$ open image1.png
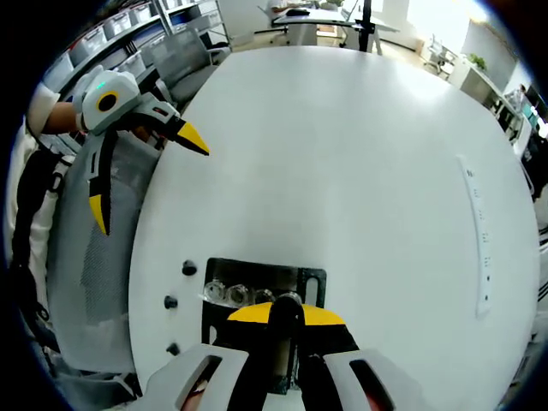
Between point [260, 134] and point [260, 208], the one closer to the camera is point [260, 208].
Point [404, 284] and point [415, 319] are 2.1 inches apart.
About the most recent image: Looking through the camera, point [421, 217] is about 7.7 inches away.
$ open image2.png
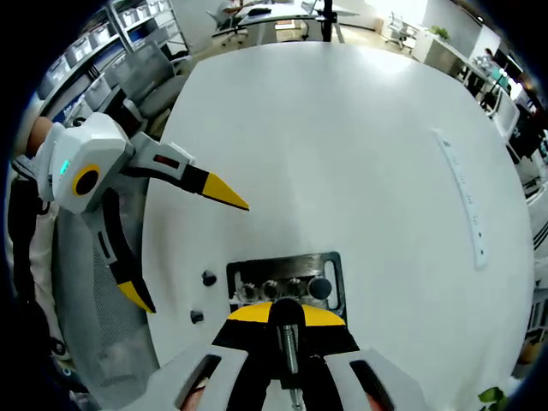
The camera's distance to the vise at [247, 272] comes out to 6.8 inches.
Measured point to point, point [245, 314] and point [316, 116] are 12.0 inches apart.
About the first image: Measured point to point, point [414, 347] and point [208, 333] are 10.3 inches apart.
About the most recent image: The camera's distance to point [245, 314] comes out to 3.3 inches.
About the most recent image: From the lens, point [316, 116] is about 10.8 inches away.
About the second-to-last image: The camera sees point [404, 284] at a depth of 6.9 inches.
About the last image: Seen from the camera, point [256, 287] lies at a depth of 6.4 inches.
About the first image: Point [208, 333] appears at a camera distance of 6.8 inches.
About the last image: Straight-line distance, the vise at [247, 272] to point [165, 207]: 7.2 inches.
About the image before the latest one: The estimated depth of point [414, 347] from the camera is 5.6 inches.
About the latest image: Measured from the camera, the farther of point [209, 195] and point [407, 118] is point [407, 118].
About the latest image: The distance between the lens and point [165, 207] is 9.7 inches.
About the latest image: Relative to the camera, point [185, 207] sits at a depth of 9.6 inches.
